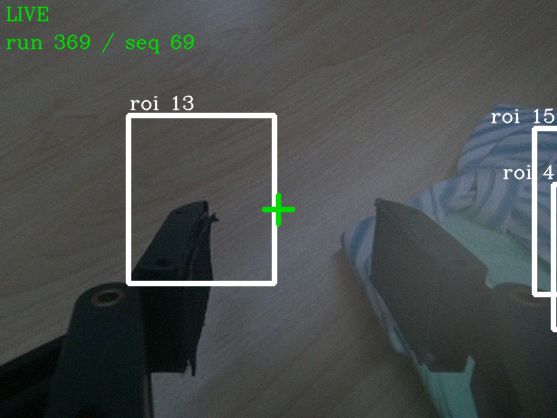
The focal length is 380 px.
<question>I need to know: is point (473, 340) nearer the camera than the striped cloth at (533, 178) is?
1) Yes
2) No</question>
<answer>1</answer>
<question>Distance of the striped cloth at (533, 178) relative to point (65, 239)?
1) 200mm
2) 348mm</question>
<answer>1</answer>
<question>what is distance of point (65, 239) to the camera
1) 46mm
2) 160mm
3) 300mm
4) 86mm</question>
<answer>2</answer>
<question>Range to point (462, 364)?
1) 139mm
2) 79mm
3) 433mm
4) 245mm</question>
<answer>2</answer>
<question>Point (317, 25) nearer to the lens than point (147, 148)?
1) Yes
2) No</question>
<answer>2</answer>
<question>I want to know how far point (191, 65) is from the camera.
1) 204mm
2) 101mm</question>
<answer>1</answer>
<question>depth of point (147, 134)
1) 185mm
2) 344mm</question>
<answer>1</answer>
